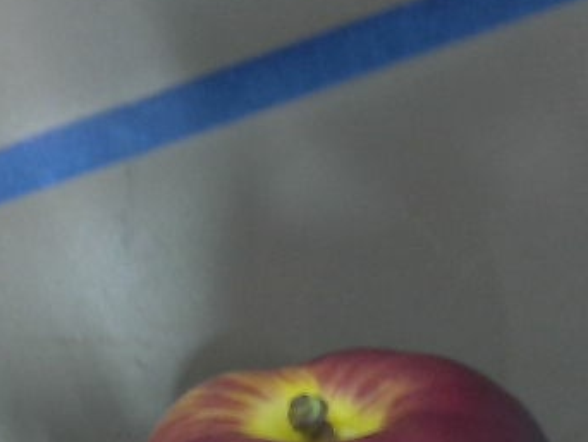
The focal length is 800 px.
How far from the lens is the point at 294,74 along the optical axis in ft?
0.51

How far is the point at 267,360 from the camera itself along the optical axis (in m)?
0.16

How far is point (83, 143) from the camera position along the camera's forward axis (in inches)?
6.09

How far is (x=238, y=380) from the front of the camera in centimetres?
15.5

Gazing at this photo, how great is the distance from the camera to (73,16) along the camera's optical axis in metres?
0.15

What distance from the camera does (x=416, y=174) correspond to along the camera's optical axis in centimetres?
15.7

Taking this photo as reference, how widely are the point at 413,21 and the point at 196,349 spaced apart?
0.08 m

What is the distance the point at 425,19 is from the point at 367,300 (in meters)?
0.06

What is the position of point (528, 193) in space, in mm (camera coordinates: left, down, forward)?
(-46, -5, 158)

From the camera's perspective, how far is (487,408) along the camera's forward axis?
0.15 meters

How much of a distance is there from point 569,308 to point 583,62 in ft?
0.16

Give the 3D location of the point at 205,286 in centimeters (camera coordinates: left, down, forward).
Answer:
(1.8, 1.3, 15.8)

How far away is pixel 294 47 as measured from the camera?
155mm

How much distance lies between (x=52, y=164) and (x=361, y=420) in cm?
7.7

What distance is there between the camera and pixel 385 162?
157 millimetres

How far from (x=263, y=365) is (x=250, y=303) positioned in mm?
13

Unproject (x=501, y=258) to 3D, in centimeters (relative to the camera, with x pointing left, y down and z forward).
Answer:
(-4.1, 0.8, 15.9)

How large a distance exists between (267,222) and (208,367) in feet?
0.10
